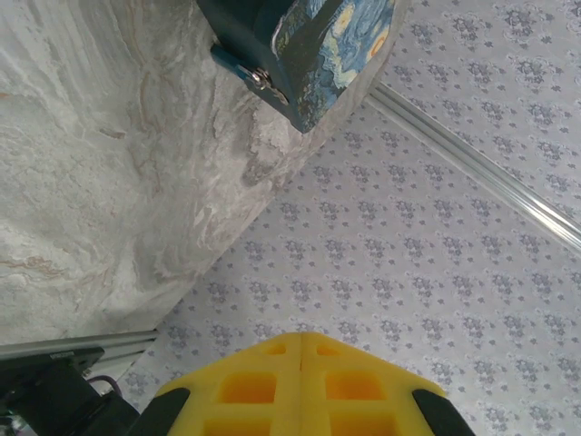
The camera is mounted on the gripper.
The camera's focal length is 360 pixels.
* **the padlock at (254, 74) distance from viewpoint:** 10.6 inches
* **farther item, point (123, 164) vs point (251, 112):** point (251, 112)
* **point (150, 328) z-depth:** 25.2 inches
* **point (139, 236) depth (from camera):** 14.9 inches
